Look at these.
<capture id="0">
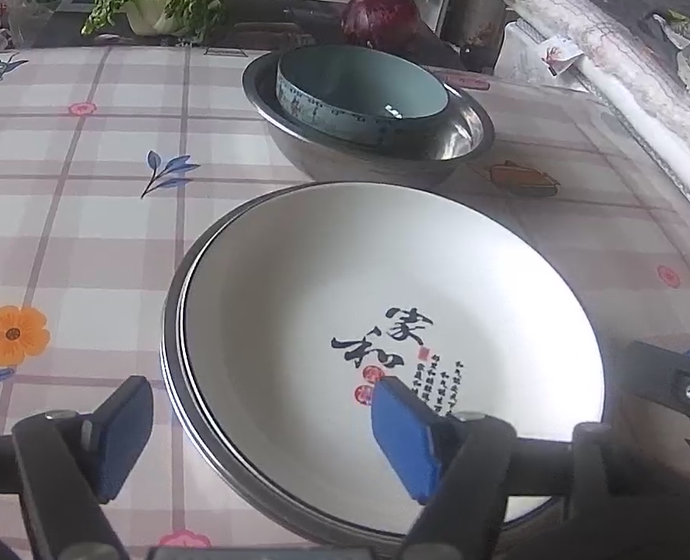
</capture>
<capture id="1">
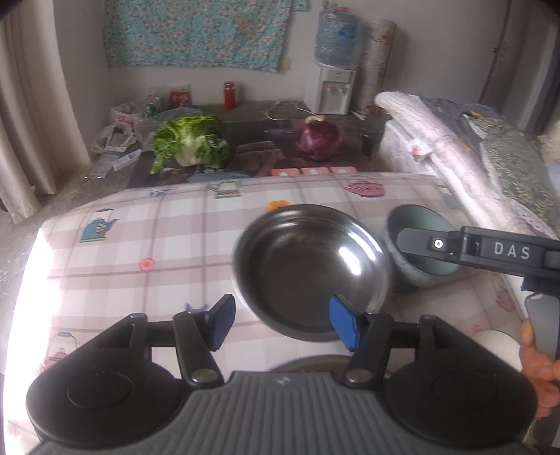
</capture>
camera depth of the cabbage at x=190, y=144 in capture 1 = 460 mm
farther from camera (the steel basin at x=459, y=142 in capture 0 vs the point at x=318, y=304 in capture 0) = The steel basin at x=459, y=142 in capture 0
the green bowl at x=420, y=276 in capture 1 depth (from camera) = 258 mm
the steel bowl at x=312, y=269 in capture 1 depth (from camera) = 309 mm
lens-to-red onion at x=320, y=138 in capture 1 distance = 495 mm
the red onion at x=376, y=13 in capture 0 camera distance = 629 mm
